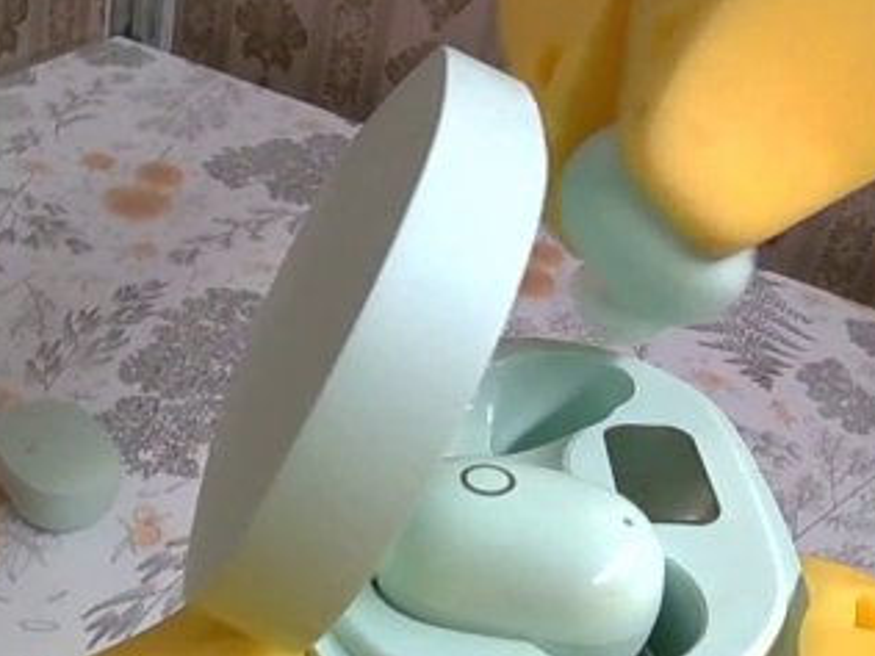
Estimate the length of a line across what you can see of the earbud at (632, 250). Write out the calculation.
Actual size: about 2.0 cm
Edges: (559, 187), (713, 319)
Size in the image = sqrt((713 - 559)^2 + (319 - 187)^2) = 203 px
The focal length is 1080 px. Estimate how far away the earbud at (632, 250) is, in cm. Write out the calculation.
Distance from the camera = focal length * actual size / size in the image = 1080 * 2.0 / 203 = 10.6 cm
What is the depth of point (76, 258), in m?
0.582
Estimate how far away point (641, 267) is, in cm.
10.2
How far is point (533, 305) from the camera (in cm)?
65.0
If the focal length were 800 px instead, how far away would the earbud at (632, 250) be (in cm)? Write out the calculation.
Distance from the camera = focal length * actual size / size in the image = 800 * 2.0 / 203 = 7.9 cm
